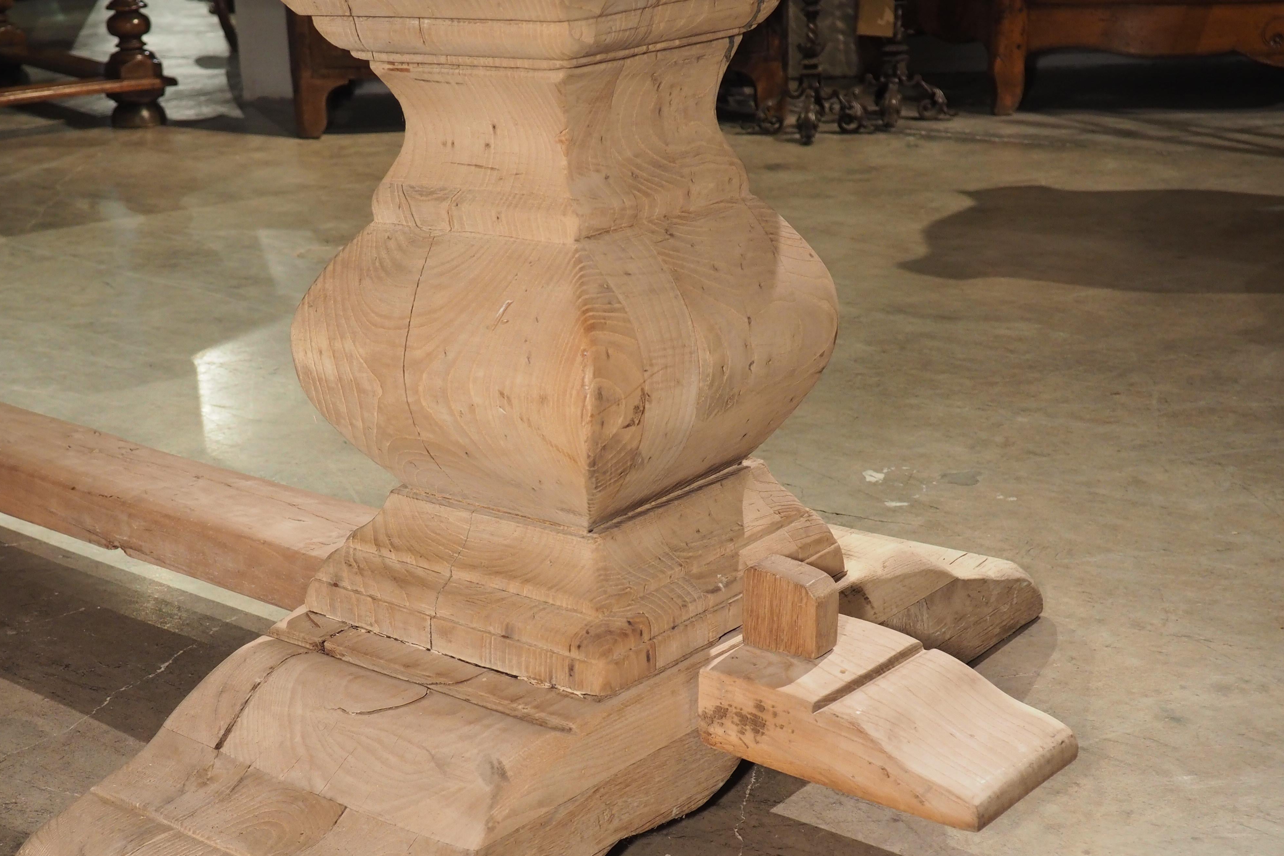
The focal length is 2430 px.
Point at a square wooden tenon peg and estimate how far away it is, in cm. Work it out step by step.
Location: (789, 607)
Edges: (748, 568), (832, 647)
Apparent span = sqrt((832 - 748)**2 + (647 - 568)**2) = 115 px
True span ~ 6.5 cm
Depth = focal length * true span / apparent span = 2430 * 6.5 / 115 = 137.3 cm
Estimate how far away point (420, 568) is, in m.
1.495
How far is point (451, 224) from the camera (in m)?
1.414
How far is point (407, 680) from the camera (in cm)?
145.1
